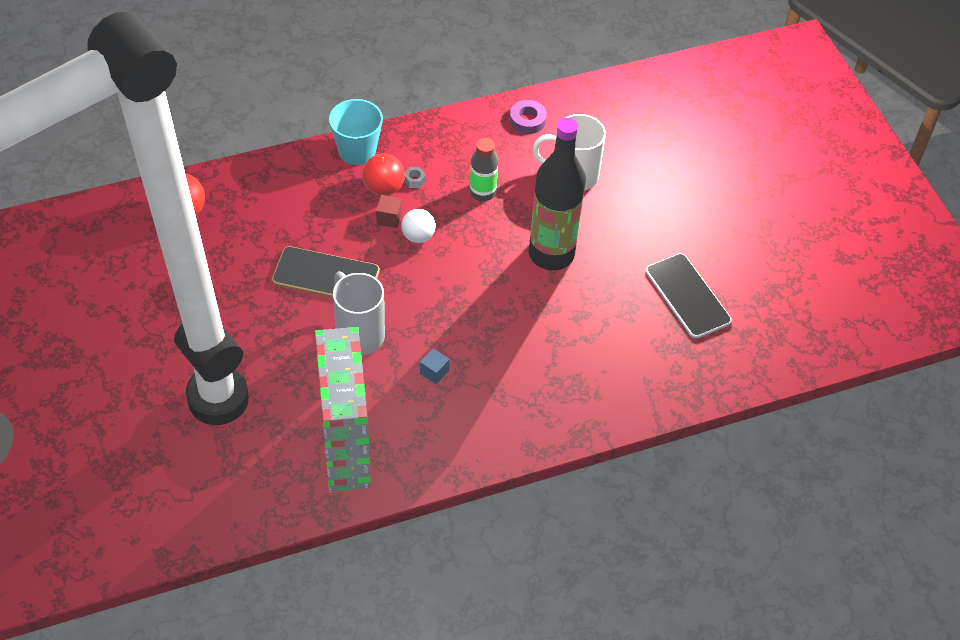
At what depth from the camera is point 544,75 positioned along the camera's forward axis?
12.160 ft

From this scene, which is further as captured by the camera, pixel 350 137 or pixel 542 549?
pixel 542 549

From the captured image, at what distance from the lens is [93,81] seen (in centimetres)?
164.7

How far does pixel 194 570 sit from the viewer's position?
2.105 m

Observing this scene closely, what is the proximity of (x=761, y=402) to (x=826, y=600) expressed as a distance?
0.773m

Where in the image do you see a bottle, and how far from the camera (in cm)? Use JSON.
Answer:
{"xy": [484, 170], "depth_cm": 245.4}

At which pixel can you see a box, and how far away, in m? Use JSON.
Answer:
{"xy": [343, 408], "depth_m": 2.039}

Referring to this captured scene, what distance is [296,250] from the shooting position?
243.1 cm

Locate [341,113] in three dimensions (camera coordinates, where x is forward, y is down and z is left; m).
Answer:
(2.536, -0.347, 0.233)

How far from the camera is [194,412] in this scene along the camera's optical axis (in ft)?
7.325

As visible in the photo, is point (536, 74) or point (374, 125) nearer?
point (374, 125)

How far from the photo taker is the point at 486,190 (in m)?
2.495

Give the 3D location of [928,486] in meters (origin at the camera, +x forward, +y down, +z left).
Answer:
(3.069, 0.339, -0.913)

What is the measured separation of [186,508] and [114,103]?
5.569ft

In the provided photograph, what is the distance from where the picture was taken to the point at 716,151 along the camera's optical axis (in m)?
2.603

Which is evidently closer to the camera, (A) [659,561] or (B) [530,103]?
(B) [530,103]

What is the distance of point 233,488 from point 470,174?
2.193 feet

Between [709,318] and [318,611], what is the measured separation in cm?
99.0

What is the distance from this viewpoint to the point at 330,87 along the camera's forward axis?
3654mm
